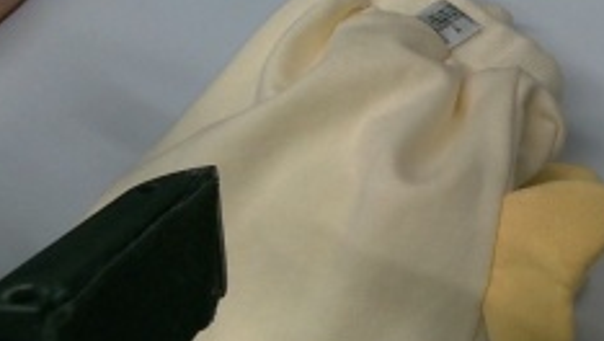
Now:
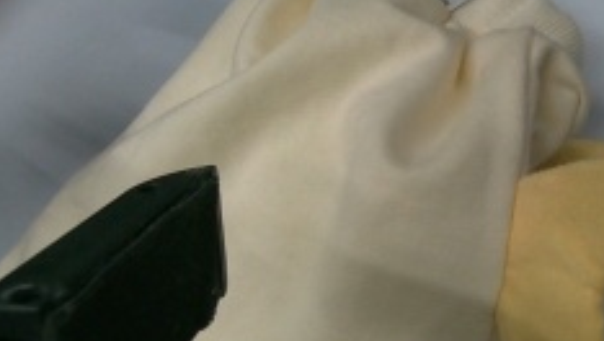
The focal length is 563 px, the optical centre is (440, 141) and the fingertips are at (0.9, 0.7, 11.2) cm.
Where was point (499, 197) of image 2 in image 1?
[489, 209]
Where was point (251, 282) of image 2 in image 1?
[274, 277]
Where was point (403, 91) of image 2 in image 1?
[410, 118]
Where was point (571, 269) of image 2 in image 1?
[545, 269]
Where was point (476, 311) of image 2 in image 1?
[467, 301]
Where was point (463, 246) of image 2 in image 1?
[458, 248]
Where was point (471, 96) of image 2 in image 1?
[466, 124]
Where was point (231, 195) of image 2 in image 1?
[257, 202]
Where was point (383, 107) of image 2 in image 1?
[392, 131]
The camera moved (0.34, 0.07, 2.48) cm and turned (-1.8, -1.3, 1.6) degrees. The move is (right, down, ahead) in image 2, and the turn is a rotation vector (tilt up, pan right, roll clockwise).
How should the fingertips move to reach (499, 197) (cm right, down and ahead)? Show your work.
In image 1: (489, 209)
Lens distortion: small
Corrected for the turn = (489, 209) rotated by (1.8, 1.3, -1.6) degrees = (503, 190)
Shift in y = 190 - 197 = -7 px, too small to triangulate
Depth by eye: about 11.5 cm
Right of the camera = (x - centre x) * depth / focal length = (499 - 440) * 11.5 / 563 = 1.2 cm
Down from the camera = (y - centre y) * depth / focal length = (197 - 141) * 11.5 / 563 = 1.1 cm
Offset = (right, down, depth) - fingertips = (1.2, 1.1, 11.5) - (0.9, 0.7, 11.2) = (0.3, 0.4, 0.3) cm
Is that point where the fingertips would close? yes
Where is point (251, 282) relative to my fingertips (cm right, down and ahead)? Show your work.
In image 1: (274, 277)
Lens distortion: small
Corrected for the turn = (274, 277) rotated by (1.8, 1.3, -1.6) degrees = (292, 262)
Shift in x = 292 - 251 = 41 px
Pixels from centre = 292 - 440 = -148 px
Depth = (focal length * move right - pixels from centre * move ahead) / shift = (563 * 0.34 - (-148) * 2.48) / 41 = (191.42 - (-367.04)) / 41 = 558.46 / 41 = 13.6 cm
Right of the camera = (x - centre x) * depth / focal length = (251 - 440) * 13.6 / 563 = -4.6 cm
Down from the camera = (y - centre y) * depth / focal length = (282 - 141) * 13.6 / 563 = 3.4 cm
Offset = (right, down, depth) - fingertips = (-4.6, 3.4, 13.6) - (0.9, 0.7, 11.2) = (-5.5, 2.7, 2.4) cm
Is that point where the fingertips would close? no
